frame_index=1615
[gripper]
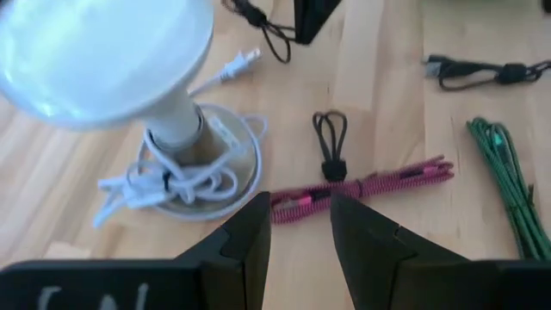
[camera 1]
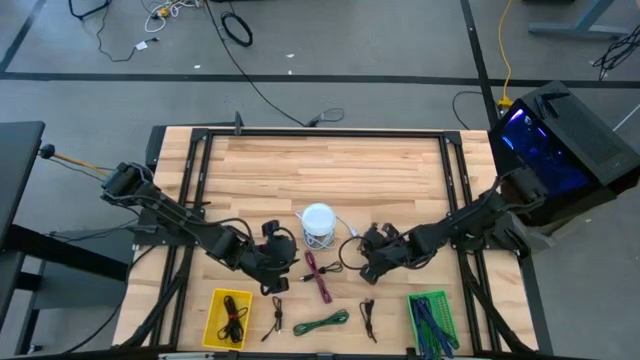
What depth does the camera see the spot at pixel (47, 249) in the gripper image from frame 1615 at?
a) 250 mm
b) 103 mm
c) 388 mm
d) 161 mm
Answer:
a
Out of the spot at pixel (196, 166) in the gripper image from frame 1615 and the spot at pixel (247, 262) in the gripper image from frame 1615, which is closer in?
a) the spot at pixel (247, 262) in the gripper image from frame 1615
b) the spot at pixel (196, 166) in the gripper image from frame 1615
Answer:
a
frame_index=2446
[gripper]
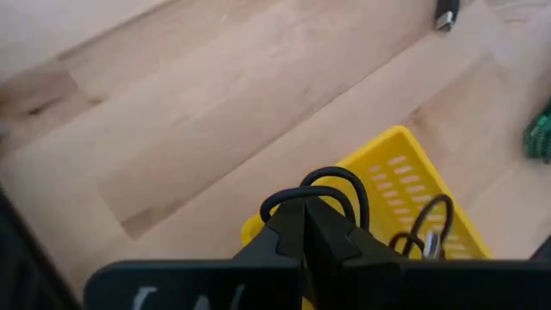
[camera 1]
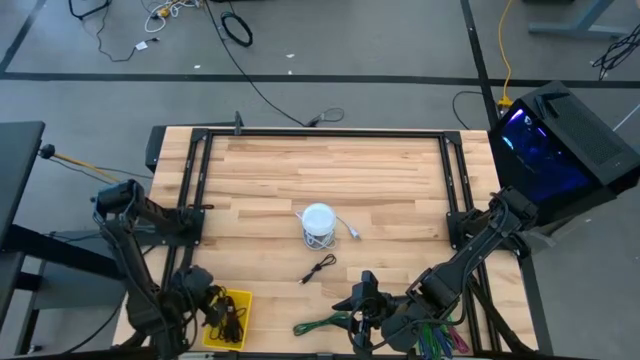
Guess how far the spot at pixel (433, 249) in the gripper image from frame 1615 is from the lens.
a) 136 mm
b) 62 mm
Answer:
b
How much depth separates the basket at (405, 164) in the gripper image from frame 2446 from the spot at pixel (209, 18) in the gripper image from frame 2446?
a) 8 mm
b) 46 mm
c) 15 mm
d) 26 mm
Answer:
b
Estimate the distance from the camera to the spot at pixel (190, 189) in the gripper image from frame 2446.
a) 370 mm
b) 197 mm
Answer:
b
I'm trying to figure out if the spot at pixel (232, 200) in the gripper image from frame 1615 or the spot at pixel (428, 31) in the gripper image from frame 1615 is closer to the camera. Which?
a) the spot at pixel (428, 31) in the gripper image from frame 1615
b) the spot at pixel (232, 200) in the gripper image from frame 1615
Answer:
b
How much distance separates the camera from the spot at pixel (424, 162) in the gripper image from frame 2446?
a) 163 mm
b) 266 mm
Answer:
a
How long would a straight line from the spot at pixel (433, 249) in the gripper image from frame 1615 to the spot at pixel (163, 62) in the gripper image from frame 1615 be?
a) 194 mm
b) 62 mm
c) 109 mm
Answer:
c
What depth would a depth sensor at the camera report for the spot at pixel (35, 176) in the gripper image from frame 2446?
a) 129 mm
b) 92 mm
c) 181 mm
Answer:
c
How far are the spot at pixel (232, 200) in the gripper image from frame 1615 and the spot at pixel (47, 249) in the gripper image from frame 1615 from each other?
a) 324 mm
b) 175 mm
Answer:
b
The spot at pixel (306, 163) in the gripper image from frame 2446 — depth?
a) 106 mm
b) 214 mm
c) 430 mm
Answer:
b
